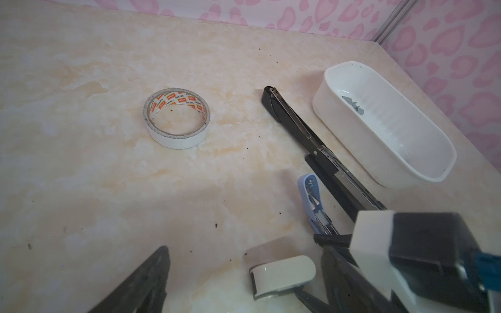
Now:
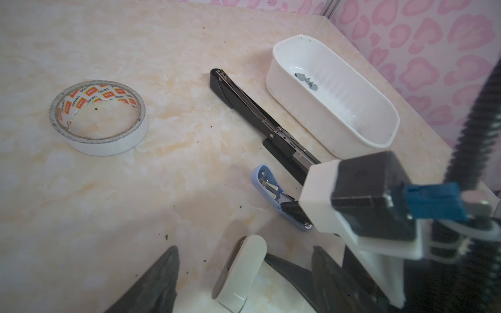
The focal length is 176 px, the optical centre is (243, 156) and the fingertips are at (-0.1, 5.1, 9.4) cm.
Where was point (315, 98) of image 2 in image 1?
[363, 122]
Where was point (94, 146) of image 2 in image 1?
[170, 140]
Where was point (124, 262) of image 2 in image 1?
[182, 239]
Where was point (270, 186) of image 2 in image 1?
[313, 199]
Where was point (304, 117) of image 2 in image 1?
[348, 140]
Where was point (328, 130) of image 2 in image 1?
[373, 155]
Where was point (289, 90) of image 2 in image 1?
[336, 112]
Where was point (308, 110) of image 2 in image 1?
[353, 133]
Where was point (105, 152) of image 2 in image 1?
[175, 146]
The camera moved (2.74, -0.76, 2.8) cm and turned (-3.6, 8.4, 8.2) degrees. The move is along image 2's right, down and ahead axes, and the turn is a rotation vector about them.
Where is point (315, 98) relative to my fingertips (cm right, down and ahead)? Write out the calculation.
In image 1: (363, 122)
Lens distortion: small
With the camera's turn undone = (363, 122) rotated by (3.6, -8.4, -8.2) degrees = (324, 100)
Disparity in x = 324 - 315 = 9 px, too small to triangulate
Depth by eye ~ 27.0 cm
Right of the camera ~ 11.1 cm
Down from the camera ~ -8.3 cm
Offset = (right, down, depth) - fingertips = (11.1, -8.3, 27.0) - (-0.1, 5.1, 9.4) = (11.2, -13.4, 17.6) cm
If I closed now, would that point be between the fingertips? no
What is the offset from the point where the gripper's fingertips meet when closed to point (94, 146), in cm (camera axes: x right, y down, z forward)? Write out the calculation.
In image 1: (170, 140)
Lens distortion: small
With the camera's turn undone = (170, 140) rotated by (3.6, -8.4, -8.2) degrees = (134, 141)
Disparity in x = 134 - 94 = 40 px
Pixels from centre = 134 - 243 = -109 px
Depth = (focal length * move right - pixels from centre * move ahead) / disparity = (176 * 2.74 - (-109) * 2.8) / 40 = (482.24 - (-305.2)) / 40 = 787.44 / 40 = 19.7 cm
Right of the camera ~ -16.8 cm
Down from the camera ~ -1.0 cm
Offset = (right, down, depth) - fingertips = (-16.8, -1.0, 19.7) - (-0.1, 5.1, 9.4) = (-16.7, -6.1, 10.3) cm
If I closed now, would that point be between the fingertips? no
